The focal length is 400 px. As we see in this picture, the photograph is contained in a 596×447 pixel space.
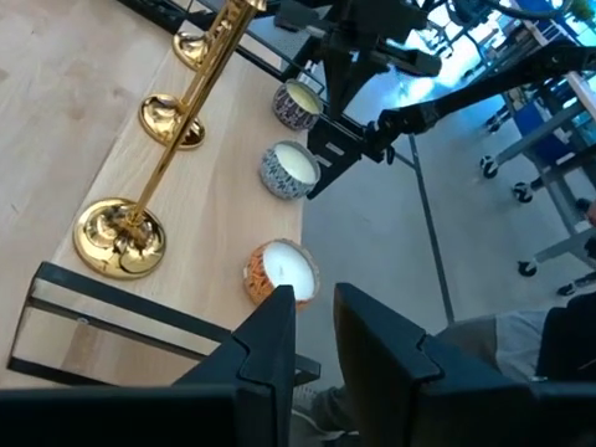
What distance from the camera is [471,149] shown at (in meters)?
4.065

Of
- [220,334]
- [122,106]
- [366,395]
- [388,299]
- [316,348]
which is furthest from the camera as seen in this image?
[388,299]

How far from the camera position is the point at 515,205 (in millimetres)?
3967

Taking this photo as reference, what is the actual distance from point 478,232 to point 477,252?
10.12 inches

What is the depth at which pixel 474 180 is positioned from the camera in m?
3.675

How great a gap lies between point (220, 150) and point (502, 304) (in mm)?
2816

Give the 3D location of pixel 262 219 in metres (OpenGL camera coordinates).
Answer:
(-0.036, 0.004, -0.400)

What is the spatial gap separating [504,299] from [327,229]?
1540mm

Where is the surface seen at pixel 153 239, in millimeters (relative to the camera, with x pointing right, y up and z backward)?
(-111, -12, -303)

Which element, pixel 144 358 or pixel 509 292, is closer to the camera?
pixel 144 358

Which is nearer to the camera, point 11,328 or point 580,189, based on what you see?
point 11,328

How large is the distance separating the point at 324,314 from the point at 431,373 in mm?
1707

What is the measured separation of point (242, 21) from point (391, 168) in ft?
9.231

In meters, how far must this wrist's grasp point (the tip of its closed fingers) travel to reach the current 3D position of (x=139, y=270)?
0.211

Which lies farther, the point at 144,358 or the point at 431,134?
the point at 431,134

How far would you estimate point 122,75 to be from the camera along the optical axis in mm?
593

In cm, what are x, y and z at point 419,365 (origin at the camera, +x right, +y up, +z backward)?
(1.9, -2.2, -6.4)

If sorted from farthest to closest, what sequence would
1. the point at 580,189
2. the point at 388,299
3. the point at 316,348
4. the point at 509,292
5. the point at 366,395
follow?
the point at 580,189 > the point at 509,292 > the point at 388,299 > the point at 316,348 > the point at 366,395

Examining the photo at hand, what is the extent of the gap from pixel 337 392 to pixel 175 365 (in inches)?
41.60

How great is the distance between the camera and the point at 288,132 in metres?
0.511

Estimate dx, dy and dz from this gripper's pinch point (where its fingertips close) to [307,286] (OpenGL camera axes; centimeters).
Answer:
(0.4, -3.3, -23.1)

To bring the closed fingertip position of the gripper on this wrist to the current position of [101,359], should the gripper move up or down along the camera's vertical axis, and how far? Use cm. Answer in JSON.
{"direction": "down", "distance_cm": 11.2}

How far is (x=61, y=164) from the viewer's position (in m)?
0.454

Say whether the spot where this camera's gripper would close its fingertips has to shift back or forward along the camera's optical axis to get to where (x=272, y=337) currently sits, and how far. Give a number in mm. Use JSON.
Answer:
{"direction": "back", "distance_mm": 36}

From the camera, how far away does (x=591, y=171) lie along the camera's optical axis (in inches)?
142.47

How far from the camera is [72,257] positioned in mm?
265

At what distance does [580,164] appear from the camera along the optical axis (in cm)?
362.8
